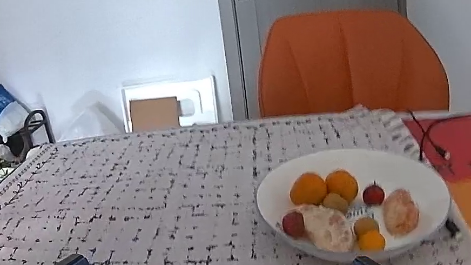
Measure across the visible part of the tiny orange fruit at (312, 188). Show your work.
Physical size ≈ 3.8 cm
Opposite edges: (291, 189), (326, 188)
Size in the image = sqrt((326 - 291)^2 + (189 - 188)^2) = 35 px
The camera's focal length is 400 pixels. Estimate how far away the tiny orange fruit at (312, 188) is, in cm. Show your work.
Depth = focal length * physical size / size in the image = 400 * 3.8 / 35 = 43.4 cm
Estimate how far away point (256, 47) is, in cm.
185.0
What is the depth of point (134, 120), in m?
2.002
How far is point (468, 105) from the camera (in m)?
1.240
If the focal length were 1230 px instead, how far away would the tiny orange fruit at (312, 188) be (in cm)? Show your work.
Depth = focal length * physical size / size in the image = 1230 * 3.8 / 35 = 133.5 cm
